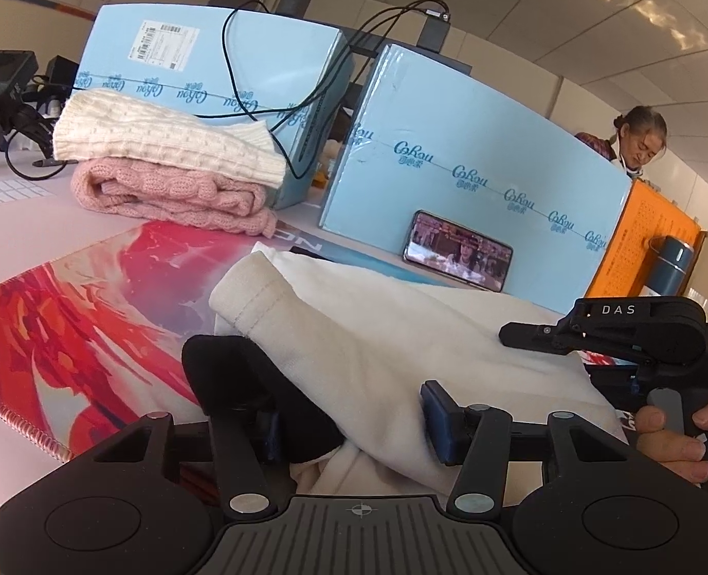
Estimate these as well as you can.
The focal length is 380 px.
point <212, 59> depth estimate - 47 centimeters.
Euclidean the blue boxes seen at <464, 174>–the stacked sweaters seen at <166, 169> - 39 centimeters.
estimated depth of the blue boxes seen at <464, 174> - 52 centimeters.
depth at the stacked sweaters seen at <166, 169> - 31 centimeters.
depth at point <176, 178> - 31 centimeters.
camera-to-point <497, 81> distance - 365 centimeters.
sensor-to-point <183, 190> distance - 31 centimeters.
